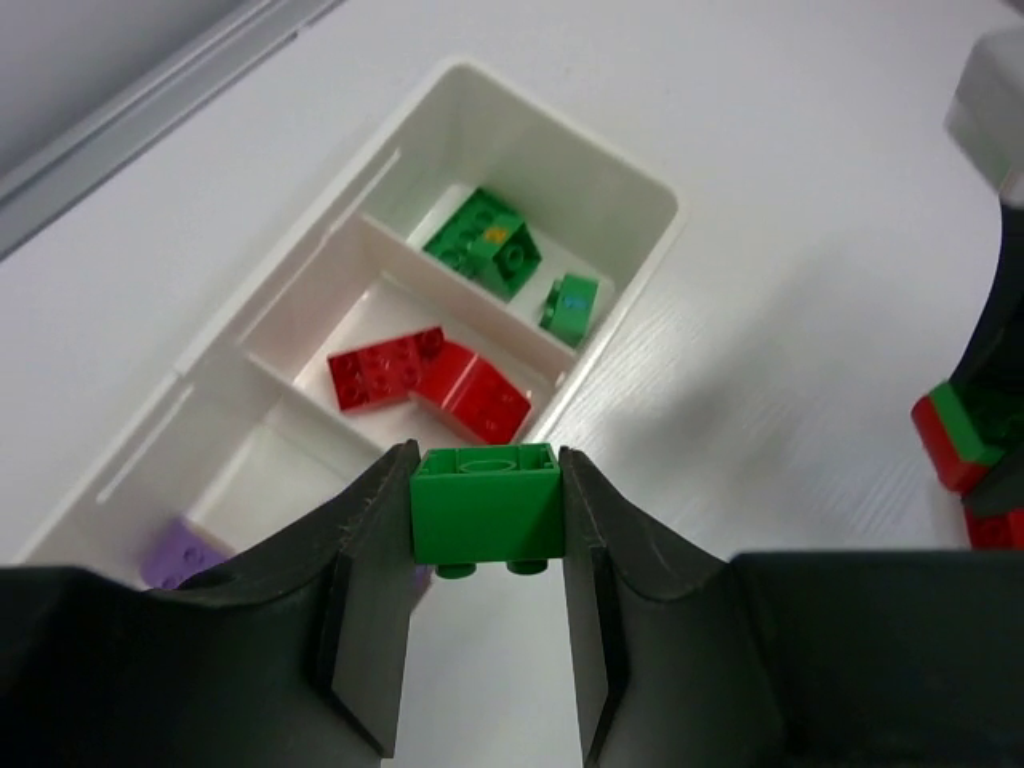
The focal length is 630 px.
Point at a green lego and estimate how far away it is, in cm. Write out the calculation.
Location: (485, 503)
Edge pixels: (484, 446), (489, 560)
Size in the image = √((489 - 484)² + (560 - 446)²) = 114 px
Actual size ≈ 2.5 cm
Distance = focal length × actual size / size in the image = 630 × 2.5 / 114 = 13.8 cm
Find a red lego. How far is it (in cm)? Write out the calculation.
Location: (375, 375)
Edge pixels: (383, 341), (399, 401)
Size in the image = √((399 - 383)² + (401 - 341)²) = 62 px
Actual size ≈ 3.3 cm
Distance = focal length × actual size / size in the image = 630 × 3.3 / 62 = 33.5 cm
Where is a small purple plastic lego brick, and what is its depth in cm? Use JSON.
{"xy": [183, 552], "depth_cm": 30.6}
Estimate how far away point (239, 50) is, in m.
0.400
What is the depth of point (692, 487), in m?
0.354
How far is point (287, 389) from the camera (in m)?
0.309
